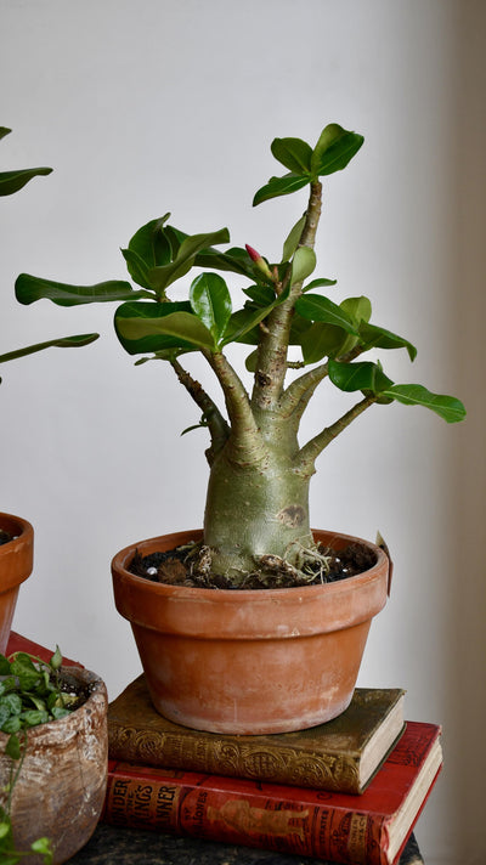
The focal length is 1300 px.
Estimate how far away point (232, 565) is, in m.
0.89
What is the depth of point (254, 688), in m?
0.85
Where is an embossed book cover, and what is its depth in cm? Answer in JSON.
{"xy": [264, 753], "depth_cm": 83.4}
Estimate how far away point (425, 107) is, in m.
1.32
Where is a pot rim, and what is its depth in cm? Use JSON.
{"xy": [243, 594], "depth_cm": 82.6}
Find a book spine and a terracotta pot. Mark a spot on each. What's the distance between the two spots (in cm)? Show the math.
Book spine: at (242, 815), depth ≈ 80.9 cm
Terracotta pot: at (250, 645), depth ≈ 83.8 cm
Offset across the image ≈ 10.1 cm
Depth offset = 83.8 - 80.9 = 2.9 cm
Total distance = √(offset across the image² + depth offset²) = √(10.1² + 2.9²) = 10.5 cm
